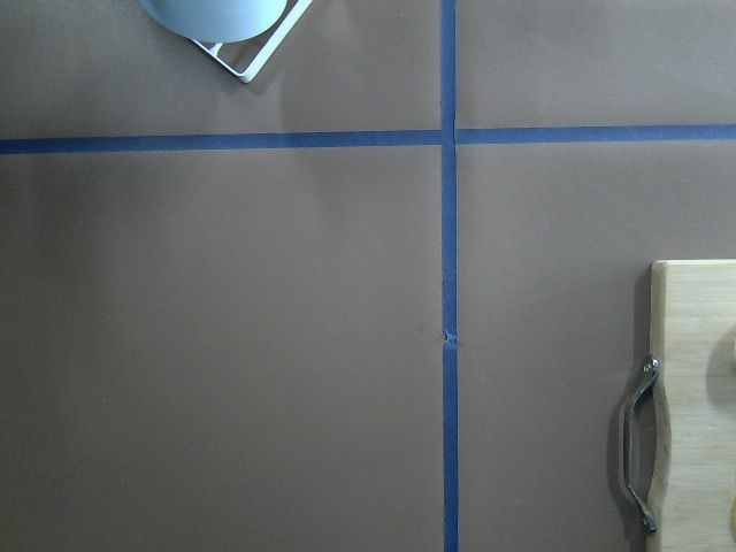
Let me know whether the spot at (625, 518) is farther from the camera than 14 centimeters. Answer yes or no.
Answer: yes
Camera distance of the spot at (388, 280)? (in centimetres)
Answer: 35.9 centimeters
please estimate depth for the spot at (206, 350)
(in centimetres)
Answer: 36.5 centimeters
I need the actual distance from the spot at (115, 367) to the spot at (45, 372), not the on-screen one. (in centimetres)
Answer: 5.0 centimeters
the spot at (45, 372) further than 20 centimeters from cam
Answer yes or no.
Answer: yes
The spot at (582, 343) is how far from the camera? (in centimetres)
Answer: 35.7 centimeters
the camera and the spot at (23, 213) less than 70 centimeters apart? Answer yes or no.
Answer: yes
